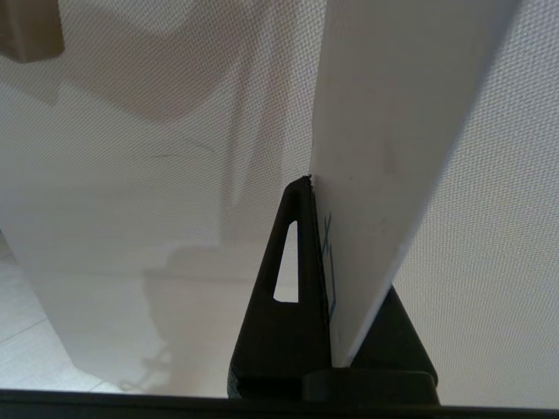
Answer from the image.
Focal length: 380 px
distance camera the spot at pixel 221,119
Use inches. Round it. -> I'd say 7 in.
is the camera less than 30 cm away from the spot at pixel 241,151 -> Yes.
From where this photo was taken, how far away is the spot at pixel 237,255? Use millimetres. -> Looks like 250 mm.
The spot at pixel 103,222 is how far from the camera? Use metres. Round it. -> It's 0.28 m away.
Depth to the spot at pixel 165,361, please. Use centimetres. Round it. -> The depth is 51 cm.
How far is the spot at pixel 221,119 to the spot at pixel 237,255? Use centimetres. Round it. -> About 11 cm, straight-line.
